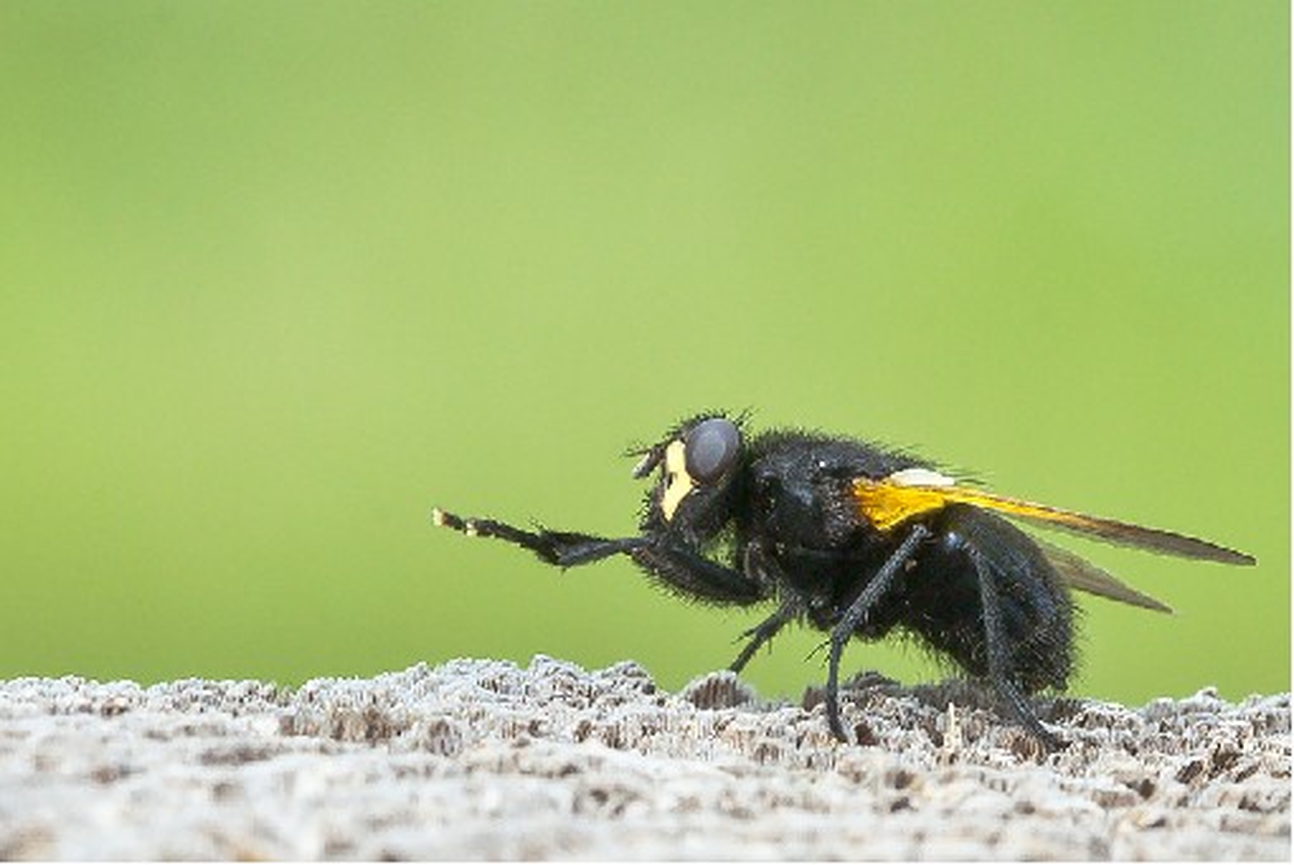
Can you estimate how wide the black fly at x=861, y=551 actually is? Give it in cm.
About 0.8 cm, judging by the image.
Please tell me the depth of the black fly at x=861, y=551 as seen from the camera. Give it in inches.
3.4 in from the camera.
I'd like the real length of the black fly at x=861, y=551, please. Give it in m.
around 0.025 m
